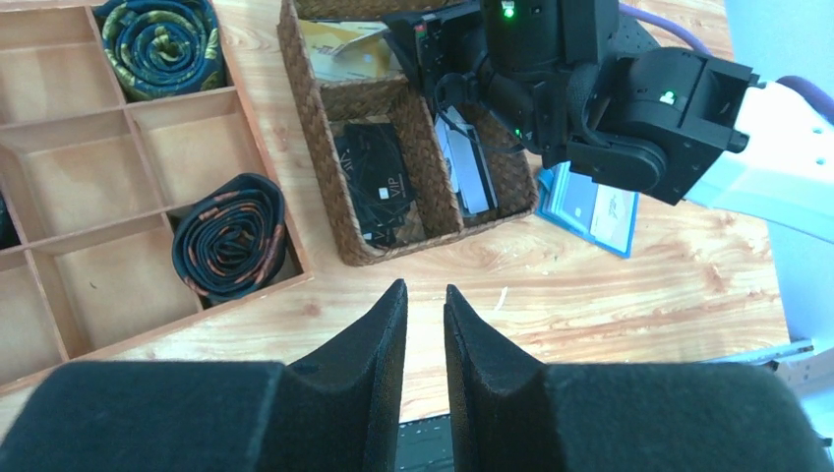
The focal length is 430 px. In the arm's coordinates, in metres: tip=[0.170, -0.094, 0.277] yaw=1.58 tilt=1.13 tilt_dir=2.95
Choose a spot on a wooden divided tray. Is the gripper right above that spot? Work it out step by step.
Wooden divided tray: pixel (111, 161)
Going straight down, the gripper lands at: (308, 316)
Gap right in the picture: about -0.171 m
Gap up in the picture: about 0.120 m
Picture right, in the arm's axes = (cos(yaw), sin(yaw)) = (cos(1.58), sin(1.58)) = (-0.009, 1.000)
Picture up, in the arm's axes = (-sin(yaw), cos(yaw)) = (-1.000, -0.009)
Move = gap right * picture right + gap up * picture up = -0.171 * (-0.009, 1.000) + 0.120 * (-1.000, -0.009) = (-0.118, -0.172) m
Goal = tip + move = (0.170, -0.094) + (-0.118, -0.172) = (0.052, -0.266) m
Length of the move = sqrt((-0.118)^2 + (-0.172)^2) = 0.209 m
Lined up (within 0.02 m)? 0.209 >= 0.02, so no
